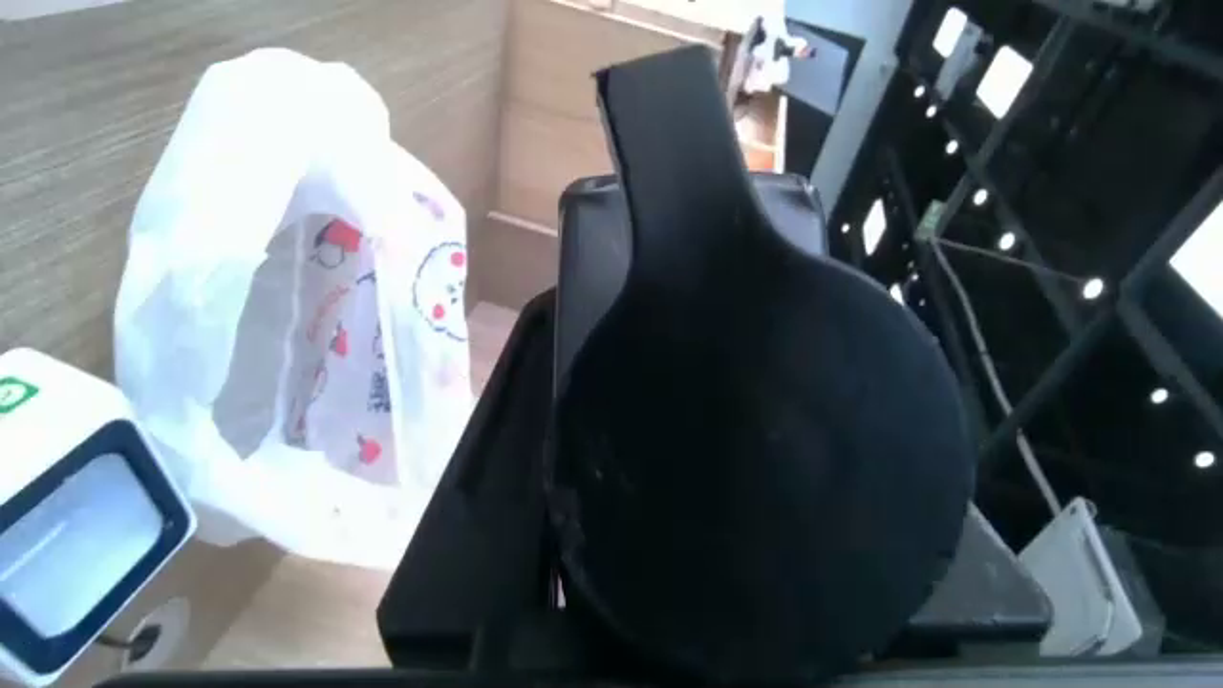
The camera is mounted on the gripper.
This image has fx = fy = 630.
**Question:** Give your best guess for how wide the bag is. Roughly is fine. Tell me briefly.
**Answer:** The estimated width of the bag is 21 cm.

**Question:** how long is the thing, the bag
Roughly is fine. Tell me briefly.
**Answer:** End to end, the bag spans about 30 cm.

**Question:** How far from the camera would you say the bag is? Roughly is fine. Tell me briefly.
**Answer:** The depth of the bag is 48 cm.

